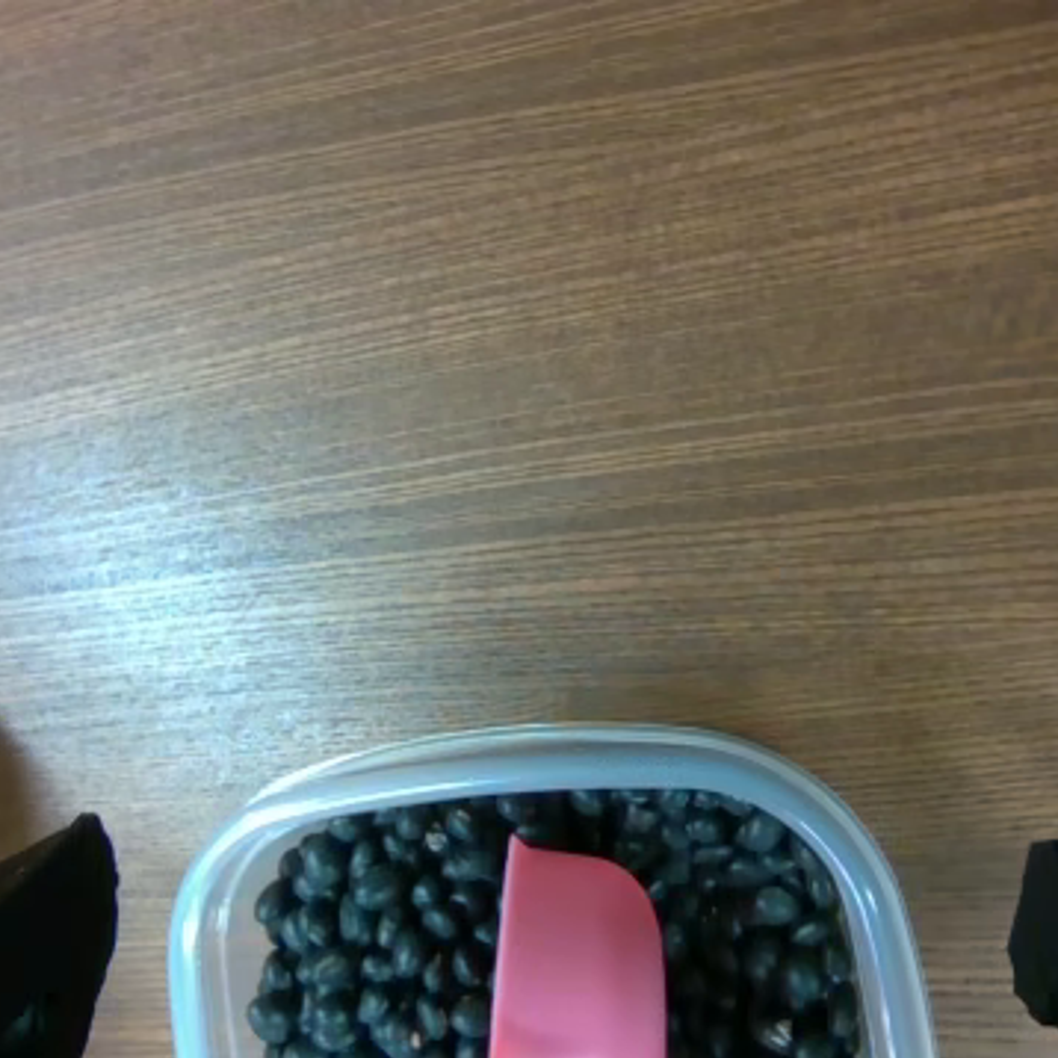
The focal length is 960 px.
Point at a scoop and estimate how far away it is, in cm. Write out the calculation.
Position in the image: (580, 941)
Opposite edges: (496, 949), (661, 961)
Size in pixels = √((661 - 496)² + (961 - 949)²) = 165 px
Actual size ≈ 3.3 cm
Depth = focal length · actual size / size in pixels = 960 · 3.3 / 165 = 19.2 cm
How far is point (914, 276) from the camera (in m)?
0.25
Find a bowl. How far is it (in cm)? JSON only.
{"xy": [542, 755], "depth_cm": 19.5}
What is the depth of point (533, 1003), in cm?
17.4
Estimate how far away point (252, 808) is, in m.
0.21
